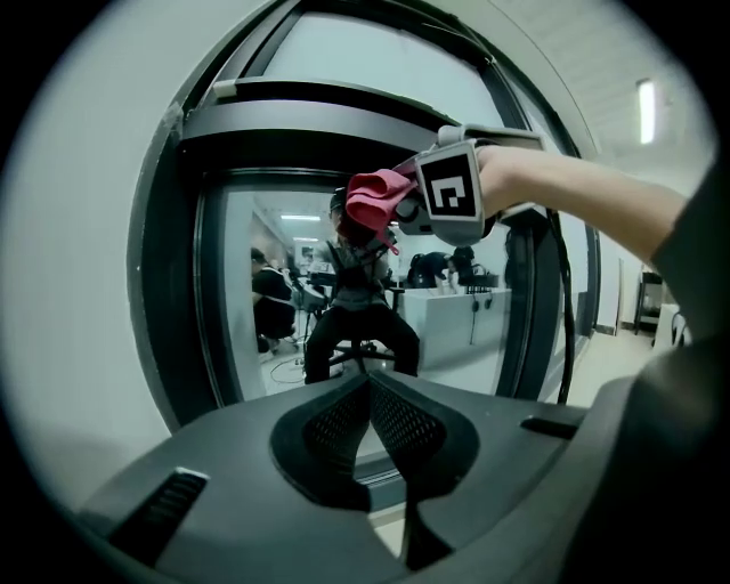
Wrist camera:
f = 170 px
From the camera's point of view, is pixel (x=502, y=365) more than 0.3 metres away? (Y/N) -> Y
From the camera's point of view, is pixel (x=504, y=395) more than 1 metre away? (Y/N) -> N
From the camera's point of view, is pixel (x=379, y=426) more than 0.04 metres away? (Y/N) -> Y
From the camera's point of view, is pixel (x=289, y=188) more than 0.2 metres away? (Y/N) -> Y
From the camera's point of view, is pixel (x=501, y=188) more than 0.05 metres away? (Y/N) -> Y
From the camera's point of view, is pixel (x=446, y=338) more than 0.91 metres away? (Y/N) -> Y
